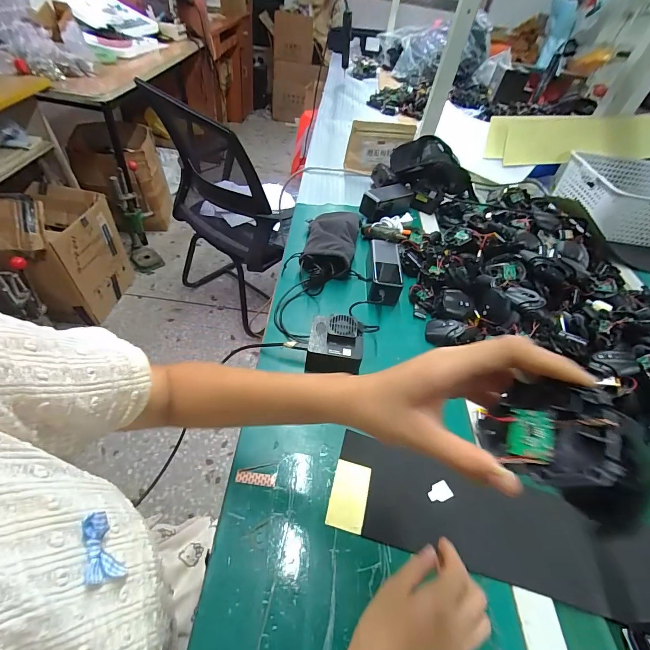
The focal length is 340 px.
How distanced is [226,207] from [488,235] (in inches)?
32.62

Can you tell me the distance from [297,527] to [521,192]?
84.8 centimetres

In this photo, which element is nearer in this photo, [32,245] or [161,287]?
[32,245]

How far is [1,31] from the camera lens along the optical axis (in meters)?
1.11

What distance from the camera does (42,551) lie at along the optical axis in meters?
0.17

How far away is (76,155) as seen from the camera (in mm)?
1555

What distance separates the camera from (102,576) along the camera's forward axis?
0.19 meters

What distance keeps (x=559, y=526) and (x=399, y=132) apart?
87.8 cm

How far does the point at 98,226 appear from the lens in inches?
48.01

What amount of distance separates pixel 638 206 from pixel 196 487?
4.394 ft

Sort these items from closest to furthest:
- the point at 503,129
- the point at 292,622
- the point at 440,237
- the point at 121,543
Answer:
the point at 121,543, the point at 292,622, the point at 440,237, the point at 503,129

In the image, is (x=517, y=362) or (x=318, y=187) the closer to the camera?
(x=517, y=362)

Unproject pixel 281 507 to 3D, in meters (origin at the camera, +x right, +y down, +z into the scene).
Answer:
(-0.048, 0.199, 0.373)

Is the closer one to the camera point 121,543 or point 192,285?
point 121,543

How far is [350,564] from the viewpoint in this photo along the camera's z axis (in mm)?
347

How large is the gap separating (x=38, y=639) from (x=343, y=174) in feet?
3.12

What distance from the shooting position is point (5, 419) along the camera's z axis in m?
0.18

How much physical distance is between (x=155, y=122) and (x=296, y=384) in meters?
2.16

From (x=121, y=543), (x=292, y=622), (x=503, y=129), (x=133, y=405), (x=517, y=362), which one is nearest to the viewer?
(x=517, y=362)

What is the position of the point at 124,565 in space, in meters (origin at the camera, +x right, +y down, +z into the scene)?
(-0.118, 0.142, 0.201)

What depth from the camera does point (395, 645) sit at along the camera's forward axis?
246 mm

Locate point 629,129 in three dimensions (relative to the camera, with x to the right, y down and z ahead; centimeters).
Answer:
(84.5, -54.3, 94.1)

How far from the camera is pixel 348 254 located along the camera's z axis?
600mm
